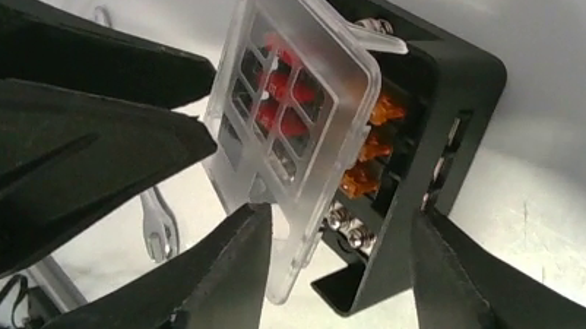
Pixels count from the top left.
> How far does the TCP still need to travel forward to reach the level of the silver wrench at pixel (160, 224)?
3.8 in
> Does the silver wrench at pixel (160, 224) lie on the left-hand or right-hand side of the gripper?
left
